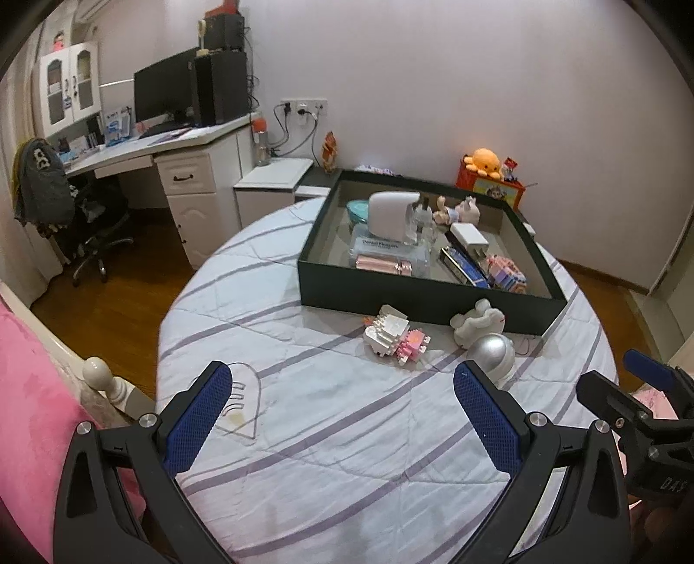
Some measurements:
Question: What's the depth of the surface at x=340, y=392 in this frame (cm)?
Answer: Roughly 19.8cm

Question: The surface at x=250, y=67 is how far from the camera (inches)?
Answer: Roughly 38.8in

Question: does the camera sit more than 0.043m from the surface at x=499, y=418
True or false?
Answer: True

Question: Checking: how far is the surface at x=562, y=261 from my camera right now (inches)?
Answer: Roughly 58.9in

